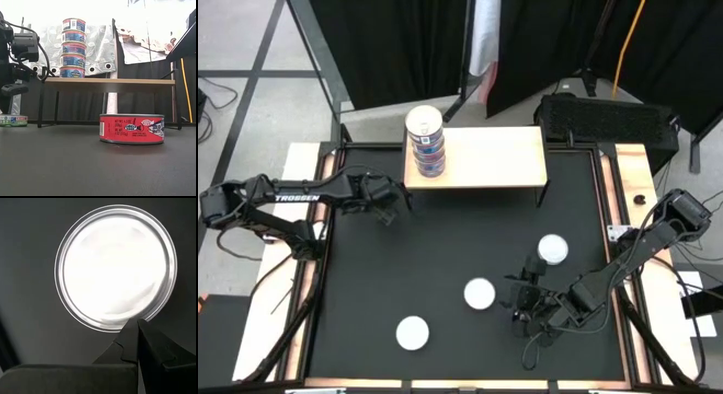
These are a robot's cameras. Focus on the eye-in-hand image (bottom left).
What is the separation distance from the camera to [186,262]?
130 mm

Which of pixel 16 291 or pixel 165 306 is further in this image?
pixel 16 291

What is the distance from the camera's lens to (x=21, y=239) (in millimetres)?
184

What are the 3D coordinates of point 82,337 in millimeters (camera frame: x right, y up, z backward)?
(-13, -37, -159)

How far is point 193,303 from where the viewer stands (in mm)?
128

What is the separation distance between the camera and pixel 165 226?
136 mm

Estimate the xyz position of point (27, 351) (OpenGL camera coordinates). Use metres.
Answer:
(-0.068, -0.054, -0.180)

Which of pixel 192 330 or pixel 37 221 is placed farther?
pixel 37 221

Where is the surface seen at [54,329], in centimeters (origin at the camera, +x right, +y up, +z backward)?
(-4.0, -3.1, -17.0)

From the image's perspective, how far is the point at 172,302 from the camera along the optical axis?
0.438 ft

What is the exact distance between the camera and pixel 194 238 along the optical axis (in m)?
0.128

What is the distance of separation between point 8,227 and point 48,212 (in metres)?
0.047

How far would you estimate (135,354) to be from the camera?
0.063 metres

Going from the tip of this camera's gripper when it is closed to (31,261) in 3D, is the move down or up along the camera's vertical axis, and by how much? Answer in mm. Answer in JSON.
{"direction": "up", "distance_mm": 54}

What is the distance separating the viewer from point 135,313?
0.385 feet

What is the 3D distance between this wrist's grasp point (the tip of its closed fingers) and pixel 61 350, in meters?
0.087

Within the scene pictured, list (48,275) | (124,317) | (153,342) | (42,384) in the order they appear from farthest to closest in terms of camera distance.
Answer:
(48,275)
(124,317)
(153,342)
(42,384)

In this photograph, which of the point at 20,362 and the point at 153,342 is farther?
the point at 20,362

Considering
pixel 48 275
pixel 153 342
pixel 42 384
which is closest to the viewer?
pixel 42 384

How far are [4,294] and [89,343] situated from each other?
4.06 inches

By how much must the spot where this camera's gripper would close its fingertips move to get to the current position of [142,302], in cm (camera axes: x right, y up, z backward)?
(0.7, 1.6, -0.9)

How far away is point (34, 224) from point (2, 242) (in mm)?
41

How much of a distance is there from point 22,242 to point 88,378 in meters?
0.179

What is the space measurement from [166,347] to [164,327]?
75 mm

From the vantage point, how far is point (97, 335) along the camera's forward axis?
0.153m

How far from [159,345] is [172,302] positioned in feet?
0.251

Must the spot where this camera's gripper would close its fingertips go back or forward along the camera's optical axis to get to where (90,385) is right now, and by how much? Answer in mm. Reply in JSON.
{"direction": "back", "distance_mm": 72}
